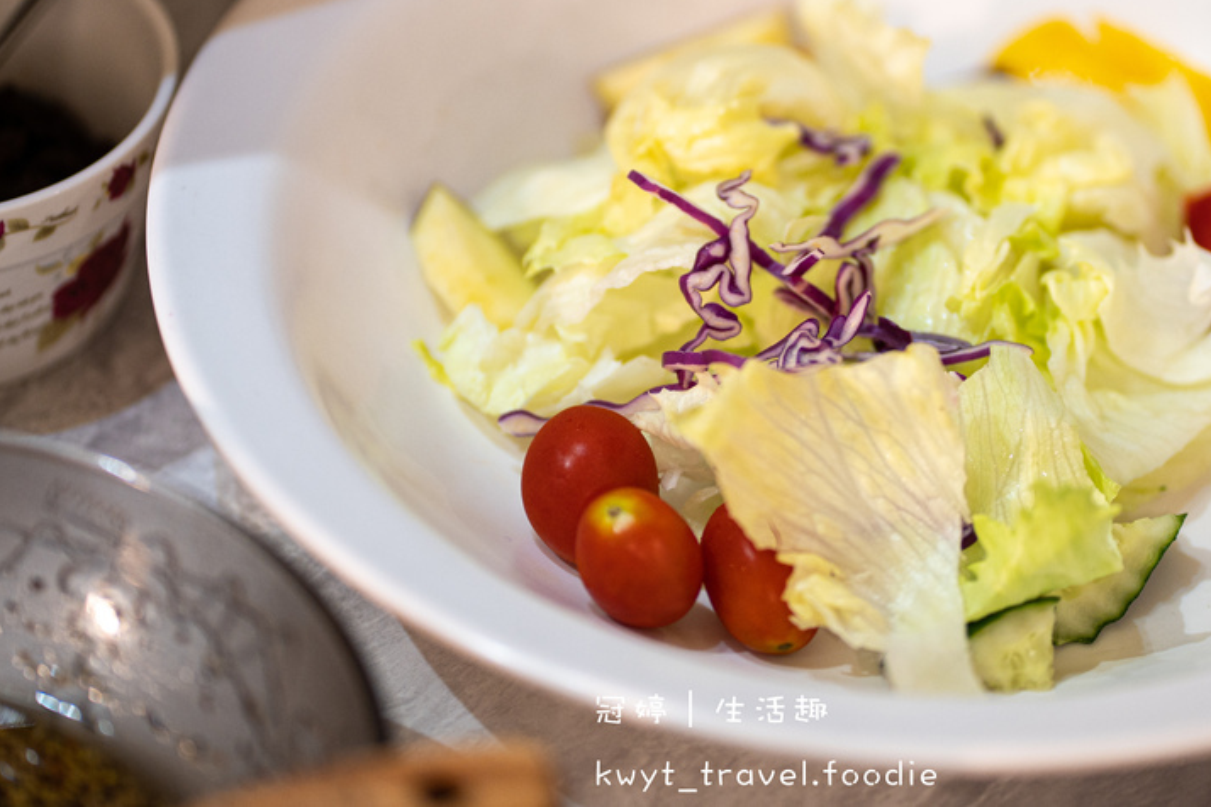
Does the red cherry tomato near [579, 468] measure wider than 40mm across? No
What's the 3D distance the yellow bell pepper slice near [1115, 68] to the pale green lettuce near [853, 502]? 151mm
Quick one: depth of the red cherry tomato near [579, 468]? 298mm
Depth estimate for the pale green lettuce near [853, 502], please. 296mm
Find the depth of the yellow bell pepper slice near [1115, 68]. 406mm
